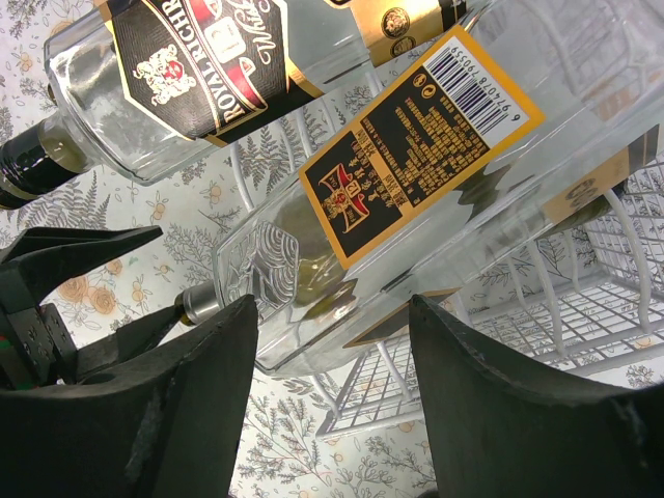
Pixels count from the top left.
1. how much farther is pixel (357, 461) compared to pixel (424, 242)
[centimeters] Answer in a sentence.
Pixel (357, 461) is farther by 23.7 cm.
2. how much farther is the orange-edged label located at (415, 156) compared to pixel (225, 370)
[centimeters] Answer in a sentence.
The orange-edged label located at (415, 156) is farther by 2.0 cm.
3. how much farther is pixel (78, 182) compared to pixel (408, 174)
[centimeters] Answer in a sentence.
Pixel (78, 182) is farther by 27.8 cm.
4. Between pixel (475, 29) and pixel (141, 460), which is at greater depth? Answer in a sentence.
It would be pixel (475, 29).
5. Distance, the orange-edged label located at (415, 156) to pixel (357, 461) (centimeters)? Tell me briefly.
Around 32.6 cm.
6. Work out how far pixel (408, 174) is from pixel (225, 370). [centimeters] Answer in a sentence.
I get 7.8 cm.
